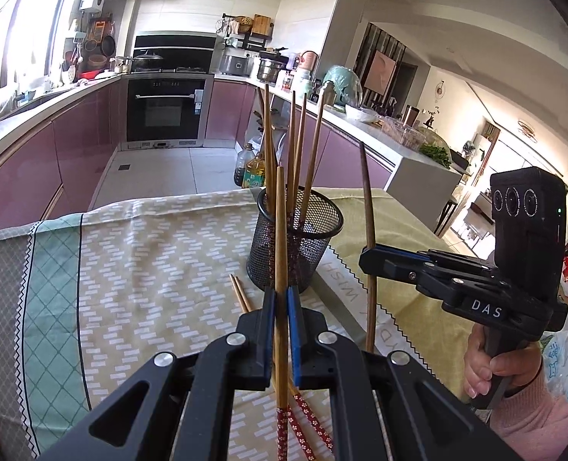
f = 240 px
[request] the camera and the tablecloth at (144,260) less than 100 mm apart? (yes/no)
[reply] No
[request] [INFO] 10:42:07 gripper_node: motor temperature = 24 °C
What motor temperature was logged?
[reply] The logged motor temperature was 24 °C.
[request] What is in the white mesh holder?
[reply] The mesh holder is black, and it has chopsticks in it.
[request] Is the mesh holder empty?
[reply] No, it holds chopsticks.
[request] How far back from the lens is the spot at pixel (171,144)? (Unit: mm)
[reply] I'd say 2081 mm.
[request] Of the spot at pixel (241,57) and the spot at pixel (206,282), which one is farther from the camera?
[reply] The spot at pixel (241,57), it's more distant.
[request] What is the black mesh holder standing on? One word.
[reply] Tablecloth
